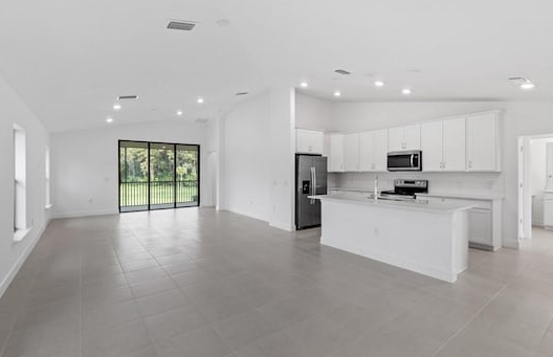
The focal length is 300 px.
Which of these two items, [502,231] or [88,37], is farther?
[502,231]

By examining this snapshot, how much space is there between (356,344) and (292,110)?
505 cm

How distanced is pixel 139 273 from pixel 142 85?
3026 mm

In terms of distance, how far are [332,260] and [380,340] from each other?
211 centimetres

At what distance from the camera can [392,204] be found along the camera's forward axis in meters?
4.19

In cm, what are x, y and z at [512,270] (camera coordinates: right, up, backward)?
(321, -125, -400)

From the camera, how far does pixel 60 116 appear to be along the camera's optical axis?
6.42m

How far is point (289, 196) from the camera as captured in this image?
6.61 meters

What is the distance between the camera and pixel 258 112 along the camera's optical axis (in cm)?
806

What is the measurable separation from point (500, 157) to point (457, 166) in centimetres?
66

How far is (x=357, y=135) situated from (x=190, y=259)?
15.7ft

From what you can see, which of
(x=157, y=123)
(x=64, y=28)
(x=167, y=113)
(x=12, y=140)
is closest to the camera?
(x=64, y=28)

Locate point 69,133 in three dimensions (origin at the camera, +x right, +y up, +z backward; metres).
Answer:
(-6.09, 1.34, -8.76)

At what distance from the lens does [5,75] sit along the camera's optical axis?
134 inches

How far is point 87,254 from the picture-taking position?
4875 mm

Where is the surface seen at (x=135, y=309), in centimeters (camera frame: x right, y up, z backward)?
(-138, -128, -296)

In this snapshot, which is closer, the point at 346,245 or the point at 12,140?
the point at 12,140

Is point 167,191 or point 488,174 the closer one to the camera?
point 488,174

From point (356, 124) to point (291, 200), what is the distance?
2.69 m

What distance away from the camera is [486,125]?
509 cm

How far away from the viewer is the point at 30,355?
2237 millimetres

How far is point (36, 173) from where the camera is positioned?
18.8ft

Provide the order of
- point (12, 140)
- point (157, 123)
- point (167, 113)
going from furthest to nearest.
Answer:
point (157, 123) → point (167, 113) → point (12, 140)
